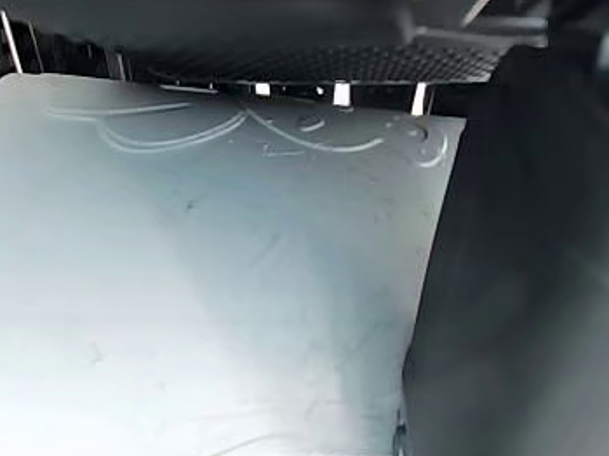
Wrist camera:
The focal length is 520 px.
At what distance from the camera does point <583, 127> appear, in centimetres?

4.3 cm.

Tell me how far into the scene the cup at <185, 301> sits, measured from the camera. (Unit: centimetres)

7.6 cm.

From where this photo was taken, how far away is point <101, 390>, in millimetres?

78 mm.

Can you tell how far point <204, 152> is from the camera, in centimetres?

8.2 cm.

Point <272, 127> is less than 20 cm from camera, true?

Yes.

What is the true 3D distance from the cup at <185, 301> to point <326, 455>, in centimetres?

3.2 cm.

